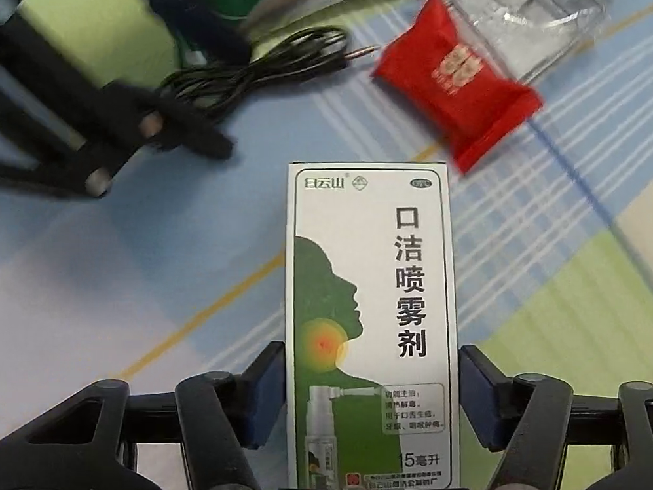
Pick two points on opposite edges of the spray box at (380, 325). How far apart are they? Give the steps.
Physical size: about 4.6 cm
Opposite edges: (285, 327), (456, 324)
Size in the image = sqrt((456 - 285)^2 + (327 - 324)^2) = 171 px
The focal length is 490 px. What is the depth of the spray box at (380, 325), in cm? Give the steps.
Distance from the camera = focal length * physical size / size in the image = 490 * 4.6 / 171 = 13.2 cm
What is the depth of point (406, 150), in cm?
19.4
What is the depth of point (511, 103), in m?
0.18
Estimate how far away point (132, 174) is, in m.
0.17
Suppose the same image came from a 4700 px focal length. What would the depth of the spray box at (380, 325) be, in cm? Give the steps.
Distance from the camera = focal length * physical size / size in the image = 4700 * 4.6 / 171 = 126.4 cm
